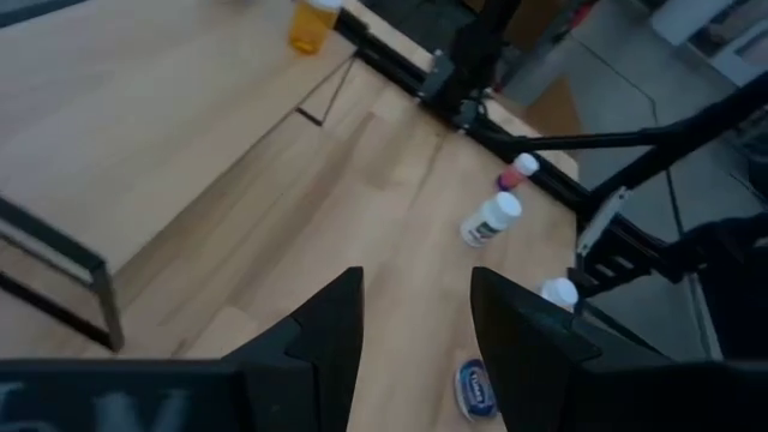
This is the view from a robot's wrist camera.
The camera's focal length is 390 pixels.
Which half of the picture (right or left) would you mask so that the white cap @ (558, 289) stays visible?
Left

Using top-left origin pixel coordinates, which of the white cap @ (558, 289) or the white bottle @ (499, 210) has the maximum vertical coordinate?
The white cap

